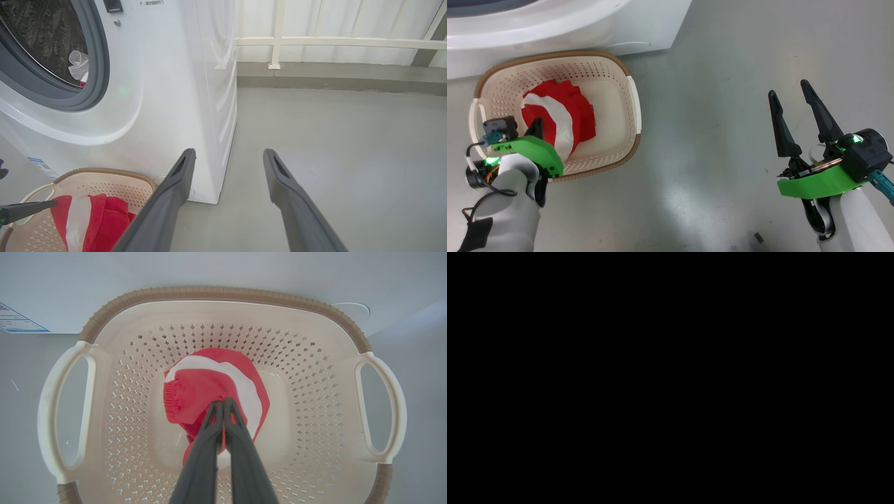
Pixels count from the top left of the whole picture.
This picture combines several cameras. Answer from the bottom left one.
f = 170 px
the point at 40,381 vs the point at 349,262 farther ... point at 40,381
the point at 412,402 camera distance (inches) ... 15.8
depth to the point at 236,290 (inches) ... 7.4
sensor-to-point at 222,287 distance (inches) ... 7.4
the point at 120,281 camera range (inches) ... 7.0
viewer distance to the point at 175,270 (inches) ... 6.6
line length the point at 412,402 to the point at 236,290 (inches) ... 20.7
